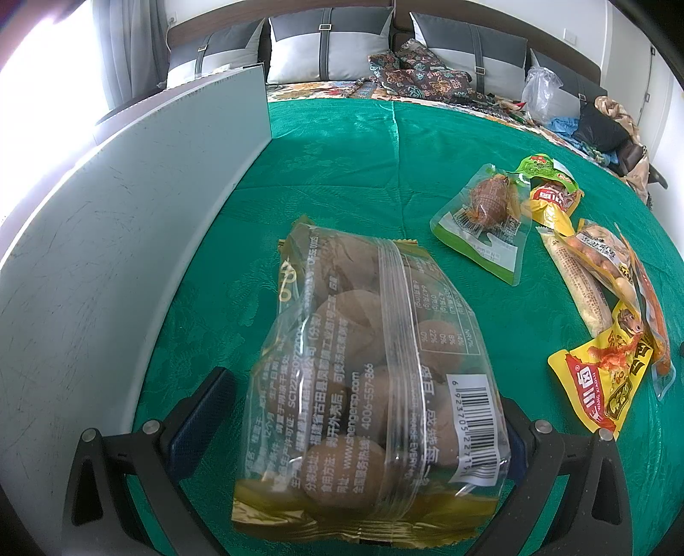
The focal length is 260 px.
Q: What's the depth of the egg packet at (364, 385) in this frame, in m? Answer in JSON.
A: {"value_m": 0.070}
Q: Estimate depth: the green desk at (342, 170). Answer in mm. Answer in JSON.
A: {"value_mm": 218}
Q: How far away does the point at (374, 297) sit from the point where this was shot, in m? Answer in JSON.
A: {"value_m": 0.090}
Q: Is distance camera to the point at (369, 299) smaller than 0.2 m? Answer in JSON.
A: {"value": true}
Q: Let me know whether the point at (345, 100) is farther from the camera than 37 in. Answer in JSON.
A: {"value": false}
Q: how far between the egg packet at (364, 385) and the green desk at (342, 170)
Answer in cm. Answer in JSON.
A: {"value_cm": 20.0}
